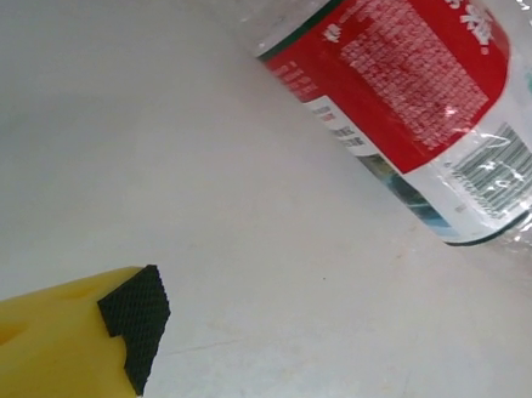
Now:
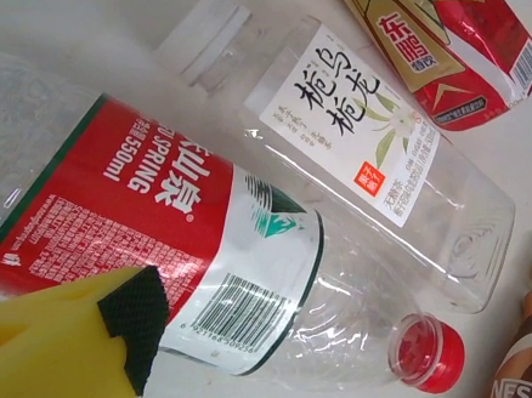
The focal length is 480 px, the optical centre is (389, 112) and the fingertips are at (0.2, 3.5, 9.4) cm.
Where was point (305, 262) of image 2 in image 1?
out of view
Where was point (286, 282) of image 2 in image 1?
out of view
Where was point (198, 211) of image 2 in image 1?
[491, 48]
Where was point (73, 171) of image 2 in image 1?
out of view
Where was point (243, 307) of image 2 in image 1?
[506, 164]
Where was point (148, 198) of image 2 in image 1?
[456, 15]
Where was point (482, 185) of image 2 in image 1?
out of view
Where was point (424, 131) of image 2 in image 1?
out of view
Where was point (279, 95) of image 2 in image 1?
out of view
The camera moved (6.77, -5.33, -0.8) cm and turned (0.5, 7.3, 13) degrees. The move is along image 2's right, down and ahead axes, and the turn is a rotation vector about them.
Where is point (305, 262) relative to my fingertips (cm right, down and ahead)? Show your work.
Same point in image 1: out of view, so can't triangulate
Depth by eye: about 17.0 cm
Right of the camera = (x - centre x) * depth / focal length = (305 - 389) * 17.0 / 480 = -3.0 cm
Down from the camera = (y - centre y) * depth / focal length = (262 - 112) * 17.0 / 480 = 5.3 cm
Offset = (right, down, depth) - fingertips = (-3.0, 5.3, 17.0) - (0.2, 3.5, 9.4) = (-3.2, 1.8, 7.6) cm
Would closing now pinch that exact spot? no
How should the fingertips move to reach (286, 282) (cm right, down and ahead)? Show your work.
Same point in image 1: out of view, so can't triangulate
Depth by eye: about 16.3 cm
Right of the camera = (x - centre x) * depth / focal length = (286 - 389) * 16.3 / 480 = -3.5 cm
Down from the camera = (y - centre y) * depth / focal length = (282 - 112) * 16.3 / 480 = 5.8 cm
Offset = (right, down, depth) - fingertips = (-3.5, 5.8, 16.3) - (0.2, 3.5, 9.4) = (-3.7, 2.3, 6.9) cm
Would closing now pinch that exact spot? no
